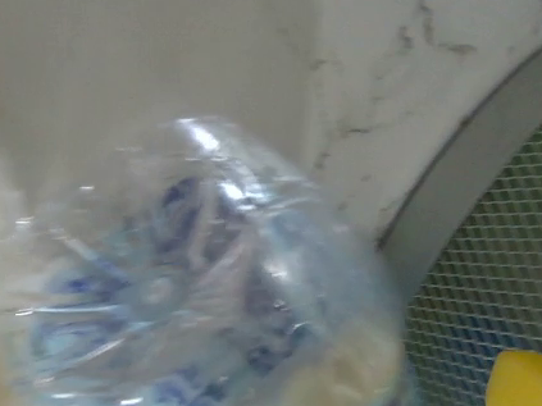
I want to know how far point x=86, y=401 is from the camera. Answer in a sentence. The depth of point x=86, y=401 is 73 mm.
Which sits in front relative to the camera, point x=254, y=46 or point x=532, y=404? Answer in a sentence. Between point x=254, y=46 and point x=532, y=404, the one that comes first in depth is point x=532, y=404.
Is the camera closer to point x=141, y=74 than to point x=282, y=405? no
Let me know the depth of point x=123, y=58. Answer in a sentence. Point x=123, y=58 has a depth from the camera of 82 mm.
